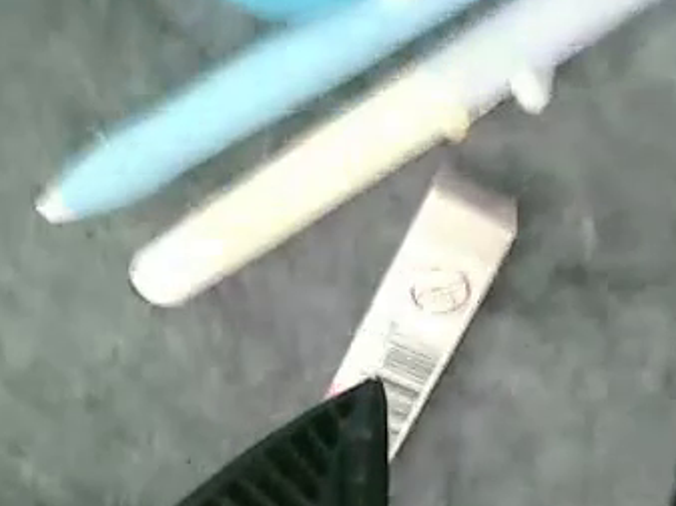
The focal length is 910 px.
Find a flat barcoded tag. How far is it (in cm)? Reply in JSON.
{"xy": [418, 310], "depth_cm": 16.5}
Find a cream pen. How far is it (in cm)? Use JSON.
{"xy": [295, 203], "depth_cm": 15.7}
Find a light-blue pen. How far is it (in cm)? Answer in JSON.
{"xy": [350, 51], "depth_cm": 14.9}
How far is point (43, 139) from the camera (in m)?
0.161
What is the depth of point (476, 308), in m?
0.172
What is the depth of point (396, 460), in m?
0.187
